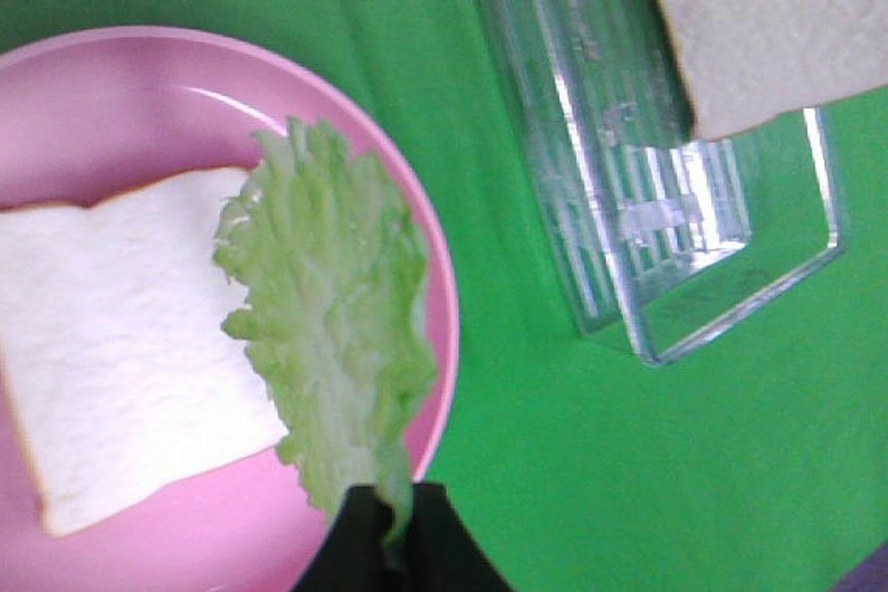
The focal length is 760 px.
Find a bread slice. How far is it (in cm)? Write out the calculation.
Pixel: (115, 349)
Endpoints: (100, 204), (183, 478)
Apparent span = √((183 - 100)² + (478 - 204)²) = 286 px
Real span ≈ 9.4 cm
Distance from the camera = focal length × real span / apparent span = 760 × 9.4 / 286 = 25.0 cm
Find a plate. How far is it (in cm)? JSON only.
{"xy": [53, 93], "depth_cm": 24.5}
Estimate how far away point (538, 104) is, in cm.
32.8
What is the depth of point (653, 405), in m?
0.393
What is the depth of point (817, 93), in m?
0.326
